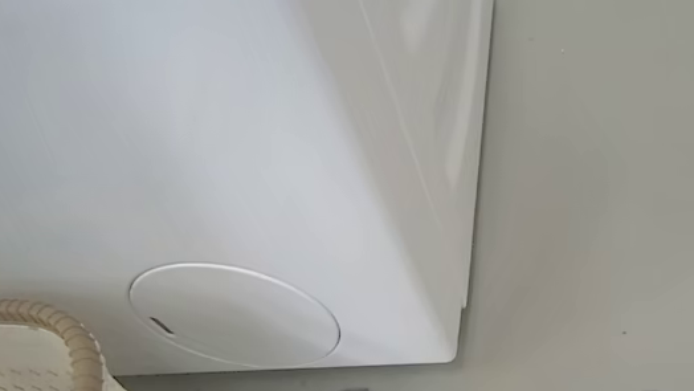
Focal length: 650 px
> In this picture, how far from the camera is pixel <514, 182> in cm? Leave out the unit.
45.6
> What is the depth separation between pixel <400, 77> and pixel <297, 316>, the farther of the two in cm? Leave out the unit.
8.7
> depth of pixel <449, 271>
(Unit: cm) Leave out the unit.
34.6
